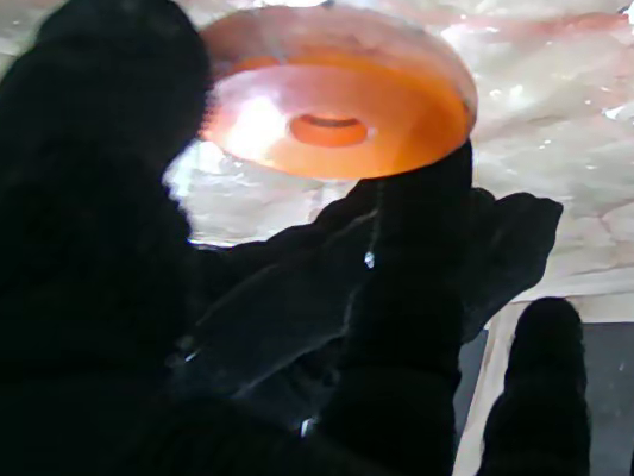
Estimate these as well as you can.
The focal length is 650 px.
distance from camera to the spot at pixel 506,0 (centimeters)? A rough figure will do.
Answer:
~22 centimeters
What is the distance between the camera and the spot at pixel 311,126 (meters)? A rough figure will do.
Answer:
~0.12 meters
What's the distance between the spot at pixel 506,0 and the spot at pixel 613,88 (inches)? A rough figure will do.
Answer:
~3 inches
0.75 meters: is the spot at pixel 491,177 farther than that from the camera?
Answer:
nope
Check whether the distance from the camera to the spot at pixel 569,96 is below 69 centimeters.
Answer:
yep
